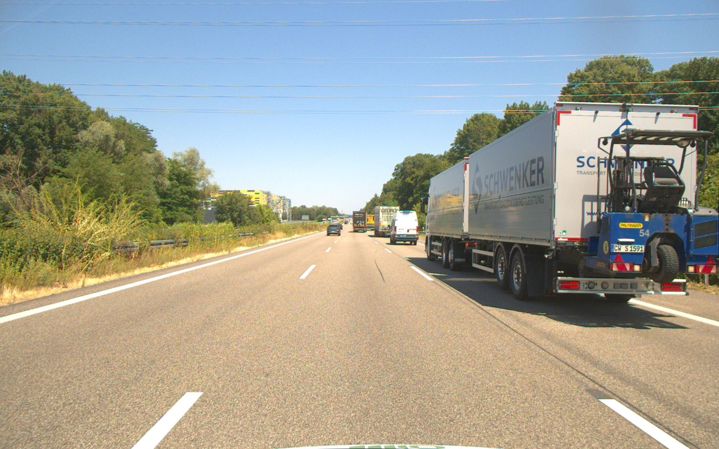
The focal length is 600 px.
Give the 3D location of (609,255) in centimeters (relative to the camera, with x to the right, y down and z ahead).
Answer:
(378, 52, 934)

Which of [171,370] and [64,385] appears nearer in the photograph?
[64,385]

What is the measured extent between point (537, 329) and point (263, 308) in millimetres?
4902

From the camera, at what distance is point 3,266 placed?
1278cm

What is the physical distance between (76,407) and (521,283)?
32.2 feet

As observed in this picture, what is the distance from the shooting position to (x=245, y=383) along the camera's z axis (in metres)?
5.91

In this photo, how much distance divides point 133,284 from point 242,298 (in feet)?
13.2

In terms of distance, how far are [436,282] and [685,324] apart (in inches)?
289

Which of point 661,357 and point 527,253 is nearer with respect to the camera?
point 661,357

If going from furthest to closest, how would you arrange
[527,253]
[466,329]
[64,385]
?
[527,253] → [466,329] → [64,385]

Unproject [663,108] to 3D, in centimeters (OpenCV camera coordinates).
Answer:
(474, -170, 960)

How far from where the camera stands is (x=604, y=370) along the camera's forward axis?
655 cm

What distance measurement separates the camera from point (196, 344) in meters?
7.65

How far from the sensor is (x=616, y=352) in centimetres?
748

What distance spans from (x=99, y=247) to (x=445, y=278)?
1048 centimetres

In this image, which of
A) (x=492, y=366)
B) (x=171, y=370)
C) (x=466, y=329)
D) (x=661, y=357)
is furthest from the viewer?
(x=466, y=329)

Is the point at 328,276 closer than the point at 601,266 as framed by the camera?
No

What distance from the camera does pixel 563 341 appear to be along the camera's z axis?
8253mm

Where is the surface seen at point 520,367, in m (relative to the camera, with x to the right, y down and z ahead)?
(1.68, 1.52, 6.55)

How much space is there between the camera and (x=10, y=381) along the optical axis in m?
5.85

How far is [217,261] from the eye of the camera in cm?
2457

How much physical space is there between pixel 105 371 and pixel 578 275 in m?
8.06

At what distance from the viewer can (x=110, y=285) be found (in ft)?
48.0
